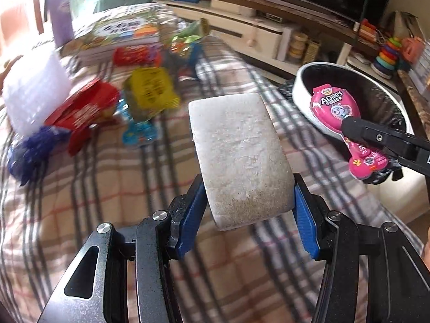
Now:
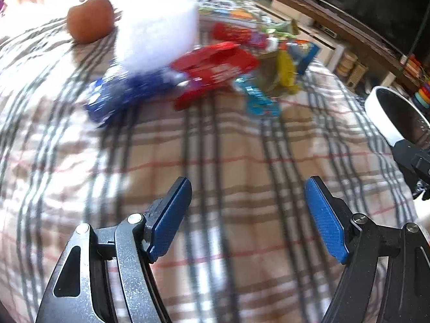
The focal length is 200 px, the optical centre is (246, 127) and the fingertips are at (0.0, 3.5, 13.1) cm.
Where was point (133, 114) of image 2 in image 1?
[44, 167]
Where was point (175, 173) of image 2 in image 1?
[70, 216]
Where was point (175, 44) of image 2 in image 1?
[45, 101]
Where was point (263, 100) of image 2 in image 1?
[140, 126]
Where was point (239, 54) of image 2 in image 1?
[103, 89]
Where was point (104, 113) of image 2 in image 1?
[18, 175]
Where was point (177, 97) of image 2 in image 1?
[68, 144]
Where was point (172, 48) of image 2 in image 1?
[44, 106]
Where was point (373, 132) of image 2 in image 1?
[296, 122]
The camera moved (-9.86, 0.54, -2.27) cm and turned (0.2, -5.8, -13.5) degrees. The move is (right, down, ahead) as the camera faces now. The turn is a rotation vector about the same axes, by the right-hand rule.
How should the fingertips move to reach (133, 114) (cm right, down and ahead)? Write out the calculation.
In image 1: (44, 167)
Lens distortion: too large to triangulate
Depth ≈ 16.7 cm
Right of the camera ≈ -10.7 cm
Down from the camera ≈ -1.2 cm
From the fingertips = (right, down, depth) - fingertips = (-10.7, -1.2, 16.7) - (0.0, 3.5, 13.1) = (-10.7, -4.7, 3.6) cm
Between the fingers? no
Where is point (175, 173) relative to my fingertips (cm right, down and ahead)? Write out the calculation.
In image 1: (70, 216)
Lens distortion: too large to triangulate
Depth ≈ 14.3 cm
Right of the camera ≈ -5.4 cm
Down from the camera ≈ 3.5 cm
From the fingertips = (right, down, depth) - fingertips = (-5.4, 3.5, 14.3) - (0.0, 3.5, 13.1) = (-5.4, 0.0, 1.2) cm
Between the fingers? no
